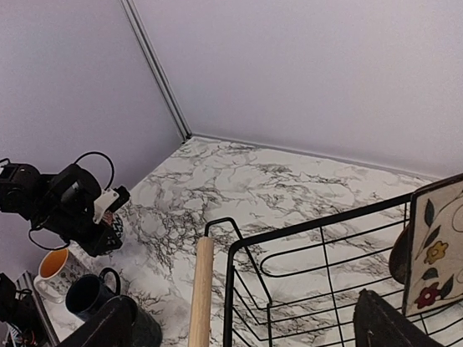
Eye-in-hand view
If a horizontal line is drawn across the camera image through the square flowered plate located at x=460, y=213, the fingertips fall below it.
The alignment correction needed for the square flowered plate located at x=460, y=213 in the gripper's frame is 236 millimetres to the right and 59 millimetres down.
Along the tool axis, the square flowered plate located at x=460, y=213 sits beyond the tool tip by 132 millimetres.
